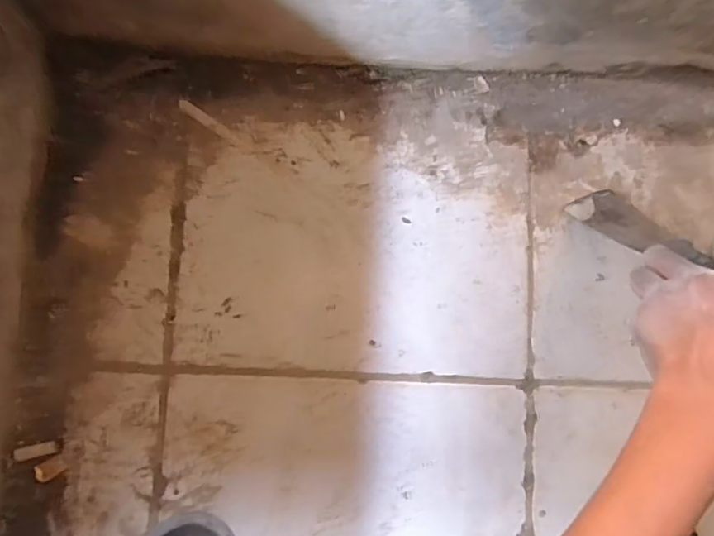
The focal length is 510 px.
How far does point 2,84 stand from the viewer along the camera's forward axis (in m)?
0.338

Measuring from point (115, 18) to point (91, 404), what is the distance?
29.7 centimetres

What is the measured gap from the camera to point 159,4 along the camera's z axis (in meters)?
0.376

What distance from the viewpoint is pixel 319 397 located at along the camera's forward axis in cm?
41.5

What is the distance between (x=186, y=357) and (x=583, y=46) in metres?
0.416

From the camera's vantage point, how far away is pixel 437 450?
16.52 inches

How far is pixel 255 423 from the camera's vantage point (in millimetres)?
407

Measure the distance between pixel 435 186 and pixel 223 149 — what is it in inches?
7.26

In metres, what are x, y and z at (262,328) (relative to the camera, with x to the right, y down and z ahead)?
(-0.077, 0.050, 0.417)

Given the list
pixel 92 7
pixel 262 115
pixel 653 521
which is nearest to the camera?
pixel 653 521

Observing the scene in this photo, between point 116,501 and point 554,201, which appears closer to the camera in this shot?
point 116,501

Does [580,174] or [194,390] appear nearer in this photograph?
[194,390]

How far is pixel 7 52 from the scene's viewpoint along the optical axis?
1.112 ft

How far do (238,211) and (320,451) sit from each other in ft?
0.680

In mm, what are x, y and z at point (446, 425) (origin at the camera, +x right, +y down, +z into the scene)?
(74, 130, 420)

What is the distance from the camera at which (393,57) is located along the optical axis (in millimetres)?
430

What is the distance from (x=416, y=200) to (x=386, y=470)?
22.8cm

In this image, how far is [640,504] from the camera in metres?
0.254

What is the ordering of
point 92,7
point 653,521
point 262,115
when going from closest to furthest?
point 653,521
point 92,7
point 262,115

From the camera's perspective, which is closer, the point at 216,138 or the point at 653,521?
the point at 653,521

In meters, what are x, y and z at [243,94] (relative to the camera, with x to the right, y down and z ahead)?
(-0.097, -0.148, 0.435)

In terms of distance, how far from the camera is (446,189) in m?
0.448

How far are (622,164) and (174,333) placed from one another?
422mm
